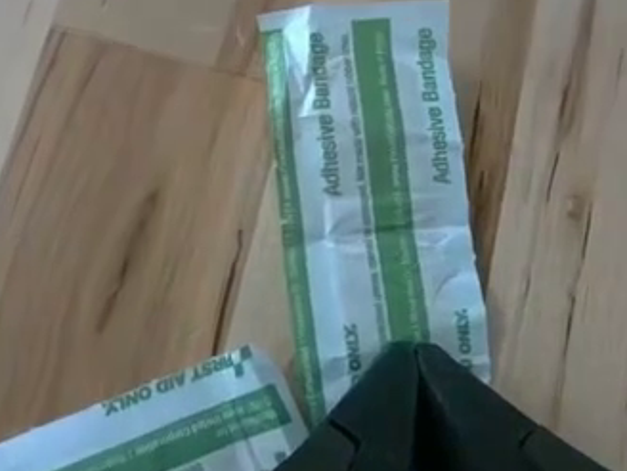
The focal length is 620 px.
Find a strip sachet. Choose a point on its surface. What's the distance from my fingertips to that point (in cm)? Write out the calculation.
Where the fingertips would meet: pixel (419, 384), depth ≈ 11.0 cm
Strip sachet: pixel (367, 194), depth ≈ 10.4 cm
Ahead = object depth - fingertip depth = 10.4 - 11.0 = -0.6 cm
Right of the fingertips ≈ -0.9 cm
Down from the fingertips ≈ -3.3 cm
Distance = √(ahead² + right² + down²) = √((-0.6)² + (-0.9)² + (-3.3)²) = 3.5 cm
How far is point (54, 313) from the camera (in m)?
0.096
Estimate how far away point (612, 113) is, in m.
0.114
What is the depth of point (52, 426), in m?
0.093
